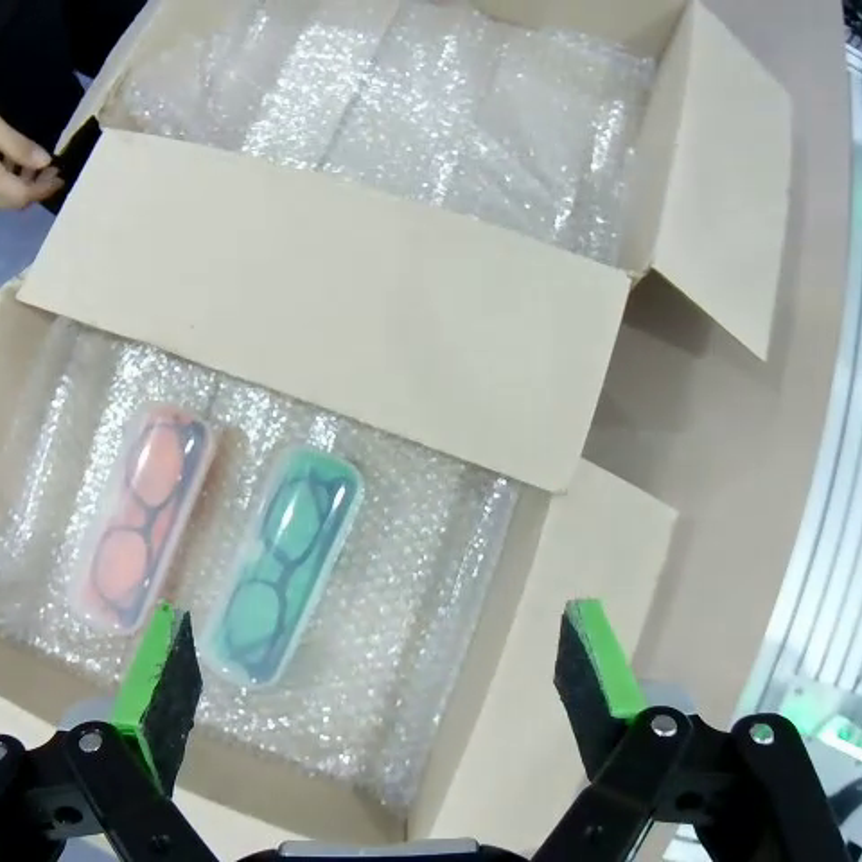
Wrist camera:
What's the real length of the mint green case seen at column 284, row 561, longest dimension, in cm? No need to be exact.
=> Looks like 16 centimetres.
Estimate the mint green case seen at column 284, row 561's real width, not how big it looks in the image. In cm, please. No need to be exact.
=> It measures about 5 centimetres.
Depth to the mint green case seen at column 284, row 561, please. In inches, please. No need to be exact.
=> 16 inches from the camera.
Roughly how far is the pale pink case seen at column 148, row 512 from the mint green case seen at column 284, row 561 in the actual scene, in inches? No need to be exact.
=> Approximately 4 inches.
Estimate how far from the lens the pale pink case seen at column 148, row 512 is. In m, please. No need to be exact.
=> Approximately 0.44 metres.
